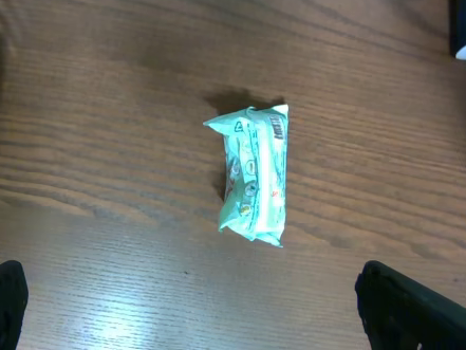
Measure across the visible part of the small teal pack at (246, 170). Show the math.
Physical size ≈ 10.7 cm
Opposite edges: (246, 109), (246, 237)
Apparent size = 237 - 109 = 128 px
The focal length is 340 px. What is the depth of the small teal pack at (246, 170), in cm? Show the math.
Distance from the camera = focal length * physical size / apparent size = 340 * 10.7 / 128 = 28.4 cm
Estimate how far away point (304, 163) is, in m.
0.33
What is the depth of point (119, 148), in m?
0.32
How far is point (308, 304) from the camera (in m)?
0.32
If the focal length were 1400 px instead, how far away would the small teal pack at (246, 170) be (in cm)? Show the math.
Distance from the camera = focal length * physical size / apparent size = 1400 * 10.7 / 128 = 117.0 cm
